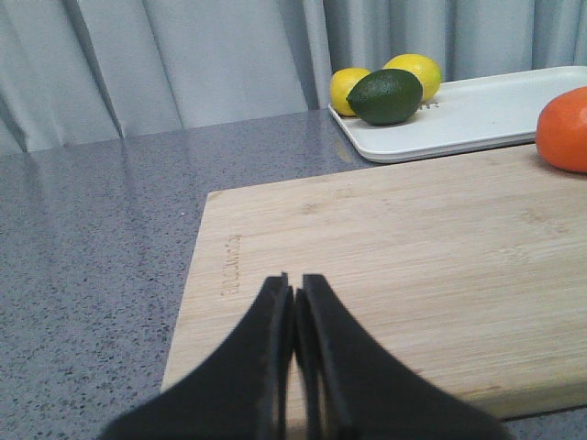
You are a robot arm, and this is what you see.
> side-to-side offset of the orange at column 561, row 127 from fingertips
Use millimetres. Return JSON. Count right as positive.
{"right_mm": 186}
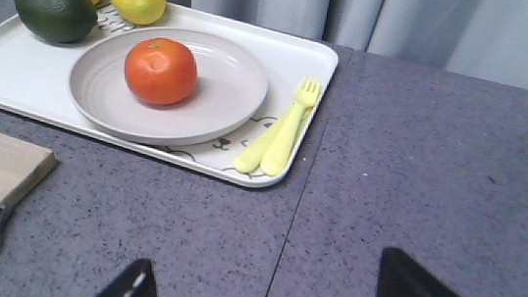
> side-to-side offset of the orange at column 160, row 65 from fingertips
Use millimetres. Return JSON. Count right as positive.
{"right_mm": -97}
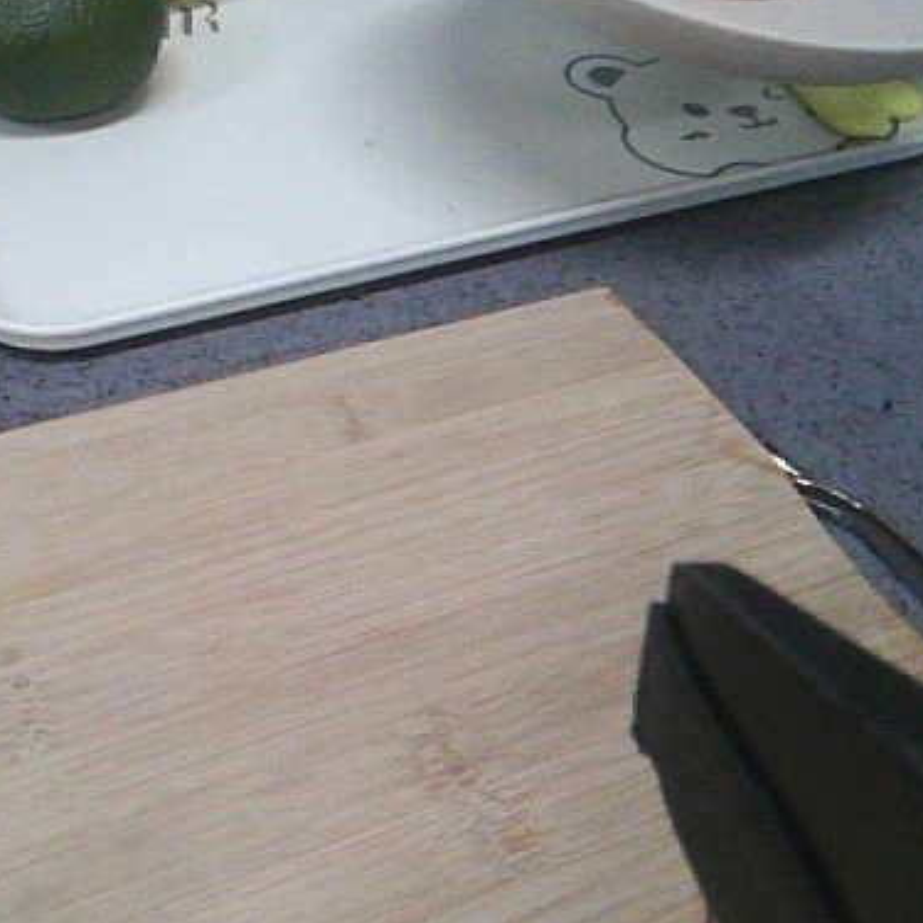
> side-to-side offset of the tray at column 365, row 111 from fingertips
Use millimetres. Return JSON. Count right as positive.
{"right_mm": 35}
